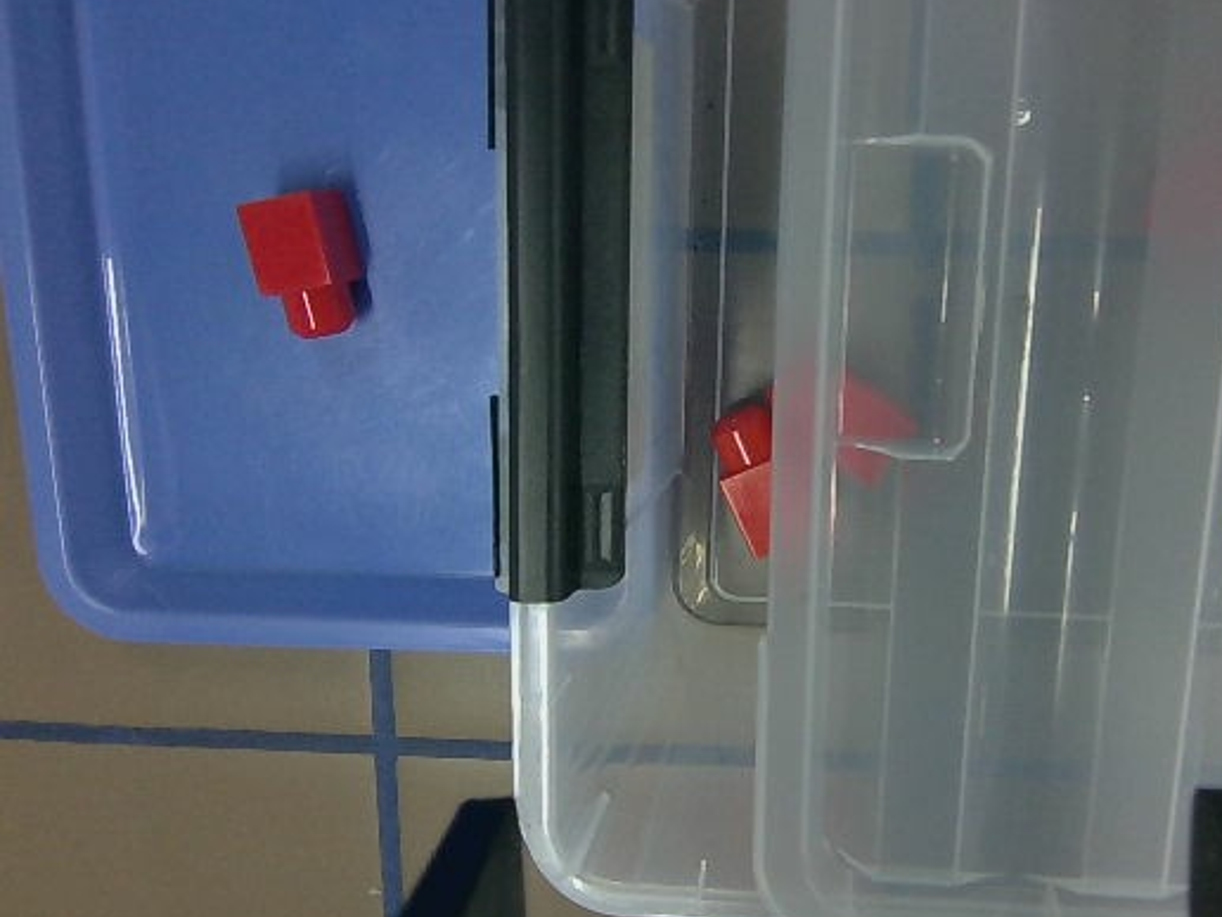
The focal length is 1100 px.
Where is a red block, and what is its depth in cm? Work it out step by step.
Location: (301, 245)
Edges: (289, 195), (324, 335)
Span in pixels = sqrt((324 - 289)**2 + (335 - 195)**2) = 144 px
Actual span ~ 5.6 cm
Depth = focal length * actual span / span in pixels = 1100 * 5.6 / 144 = 42.8 cm
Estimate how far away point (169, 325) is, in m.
0.465
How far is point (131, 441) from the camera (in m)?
0.475
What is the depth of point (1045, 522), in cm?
46.7
